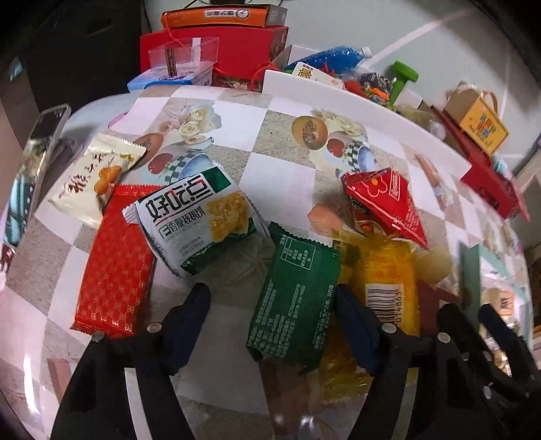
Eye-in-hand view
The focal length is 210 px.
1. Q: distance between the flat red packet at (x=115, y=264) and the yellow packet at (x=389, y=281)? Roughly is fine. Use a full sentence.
A string stretched from the flat red packet at (x=115, y=264) to the yellow packet at (x=389, y=281) would measure 17 centimeters.
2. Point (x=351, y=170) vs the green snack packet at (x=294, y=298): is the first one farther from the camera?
yes
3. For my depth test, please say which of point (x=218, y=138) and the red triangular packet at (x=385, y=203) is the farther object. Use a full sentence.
Seen from the camera, of point (x=218, y=138) and the red triangular packet at (x=385, y=203) the further one is point (x=218, y=138).
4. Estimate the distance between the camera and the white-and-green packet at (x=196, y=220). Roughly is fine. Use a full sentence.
The picture puts the white-and-green packet at (x=196, y=220) at a depth of 11 centimeters.
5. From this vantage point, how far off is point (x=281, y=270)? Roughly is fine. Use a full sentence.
Seen from the camera, point (x=281, y=270) lies at a depth of 11 centimeters.
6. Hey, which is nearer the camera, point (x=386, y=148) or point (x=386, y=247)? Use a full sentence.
Between point (x=386, y=148) and point (x=386, y=247), the one that comes first in depth is point (x=386, y=247).
